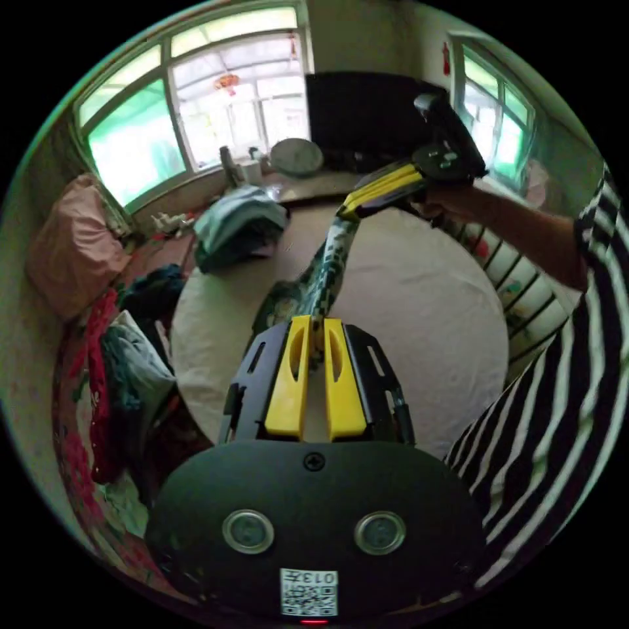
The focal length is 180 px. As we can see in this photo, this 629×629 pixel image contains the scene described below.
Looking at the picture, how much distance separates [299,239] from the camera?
648mm

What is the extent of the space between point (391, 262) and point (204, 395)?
65.7 cm

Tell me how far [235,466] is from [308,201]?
99.2 centimetres

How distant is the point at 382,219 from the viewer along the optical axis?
0.691m

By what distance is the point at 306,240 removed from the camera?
640 mm

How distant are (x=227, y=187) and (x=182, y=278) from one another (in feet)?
2.745

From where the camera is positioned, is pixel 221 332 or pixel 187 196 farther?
pixel 187 196

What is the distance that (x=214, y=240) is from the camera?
1.554 ft

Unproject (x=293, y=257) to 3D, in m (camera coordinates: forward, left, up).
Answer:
(0.593, 0.086, 0.208)

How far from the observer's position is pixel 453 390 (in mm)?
330

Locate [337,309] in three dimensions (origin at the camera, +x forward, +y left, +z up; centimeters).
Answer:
(46.6, -4.7, 2.6)

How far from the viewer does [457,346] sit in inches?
15.01

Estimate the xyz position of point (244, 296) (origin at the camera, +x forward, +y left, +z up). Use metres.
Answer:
(0.523, 0.224, 0.070)

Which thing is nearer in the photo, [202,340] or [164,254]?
[202,340]

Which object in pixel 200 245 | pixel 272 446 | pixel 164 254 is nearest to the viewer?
pixel 272 446

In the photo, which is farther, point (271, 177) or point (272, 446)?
point (271, 177)

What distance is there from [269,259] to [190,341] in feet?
1.204

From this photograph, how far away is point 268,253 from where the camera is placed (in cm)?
60.1

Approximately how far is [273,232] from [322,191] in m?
0.466

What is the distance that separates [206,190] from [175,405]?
1423 mm

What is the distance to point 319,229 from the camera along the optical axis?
0.671 metres

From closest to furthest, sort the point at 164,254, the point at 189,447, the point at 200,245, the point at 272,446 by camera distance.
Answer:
1. the point at 272,446
2. the point at 189,447
3. the point at 200,245
4. the point at 164,254

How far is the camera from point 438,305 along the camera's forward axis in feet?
1.473
